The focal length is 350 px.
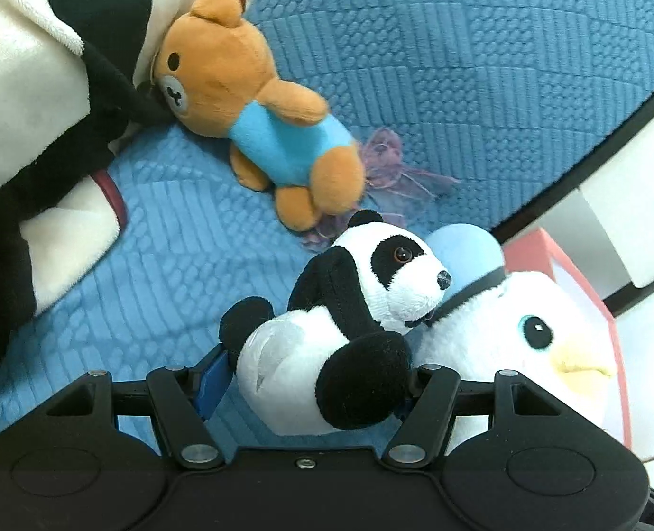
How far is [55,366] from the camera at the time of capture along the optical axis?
0.491 ft

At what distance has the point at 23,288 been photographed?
0.14m

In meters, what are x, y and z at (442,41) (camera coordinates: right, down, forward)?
(0.104, -0.197, 0.255)

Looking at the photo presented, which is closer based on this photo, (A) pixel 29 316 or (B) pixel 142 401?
(B) pixel 142 401

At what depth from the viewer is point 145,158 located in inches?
9.71

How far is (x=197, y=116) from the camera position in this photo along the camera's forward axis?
0.24 meters

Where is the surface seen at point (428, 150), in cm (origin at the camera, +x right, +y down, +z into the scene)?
(10.1, -11.4, 33.0)

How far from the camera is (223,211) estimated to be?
0.27 m

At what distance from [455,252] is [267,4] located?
27.0cm

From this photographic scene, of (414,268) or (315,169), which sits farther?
(315,169)

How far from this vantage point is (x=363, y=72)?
29.5 centimetres

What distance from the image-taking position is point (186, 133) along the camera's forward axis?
27.2cm

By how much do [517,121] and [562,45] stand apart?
9.2 cm

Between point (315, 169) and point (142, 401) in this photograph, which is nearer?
point (142, 401)

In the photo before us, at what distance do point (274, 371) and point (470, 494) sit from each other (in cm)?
8.4

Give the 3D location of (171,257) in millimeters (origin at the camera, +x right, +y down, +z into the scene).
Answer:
(-108, -6, 231)

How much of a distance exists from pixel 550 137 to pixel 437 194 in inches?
5.38

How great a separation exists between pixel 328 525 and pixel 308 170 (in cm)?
23.9

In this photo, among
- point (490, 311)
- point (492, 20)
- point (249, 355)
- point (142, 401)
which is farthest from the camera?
point (492, 20)

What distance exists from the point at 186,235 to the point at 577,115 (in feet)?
1.16

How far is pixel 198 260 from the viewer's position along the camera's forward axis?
0.792 ft

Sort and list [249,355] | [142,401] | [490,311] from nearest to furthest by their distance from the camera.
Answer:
[142,401], [249,355], [490,311]

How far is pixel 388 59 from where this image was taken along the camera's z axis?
0.28m
